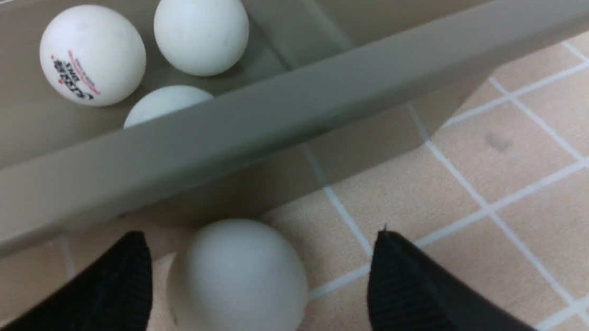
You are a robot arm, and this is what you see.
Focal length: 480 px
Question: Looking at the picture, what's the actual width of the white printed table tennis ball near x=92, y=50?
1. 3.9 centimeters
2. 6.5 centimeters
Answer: 1

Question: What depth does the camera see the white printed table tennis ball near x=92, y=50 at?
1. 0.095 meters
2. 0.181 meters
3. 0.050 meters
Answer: 2

